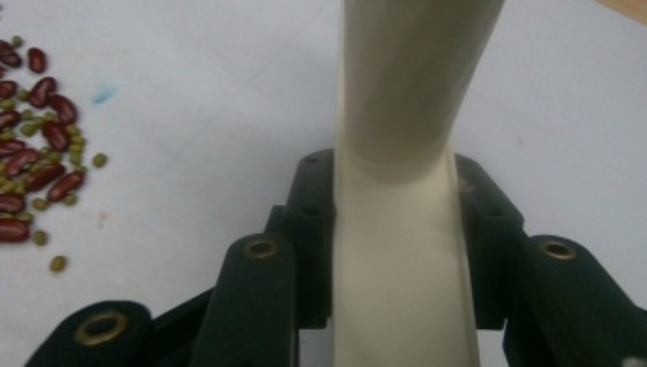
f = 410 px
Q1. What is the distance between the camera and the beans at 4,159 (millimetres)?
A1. Approx. 166 millimetres

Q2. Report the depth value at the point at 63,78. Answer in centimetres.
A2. Approx. 19.1 centimetres

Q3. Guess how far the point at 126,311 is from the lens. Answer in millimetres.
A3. Approx. 64 millimetres

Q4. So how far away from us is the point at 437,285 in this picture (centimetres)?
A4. Approx. 7.9 centimetres

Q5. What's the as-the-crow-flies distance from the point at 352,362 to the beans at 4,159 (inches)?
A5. Approx. 6.5 inches

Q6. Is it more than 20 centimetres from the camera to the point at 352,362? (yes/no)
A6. No

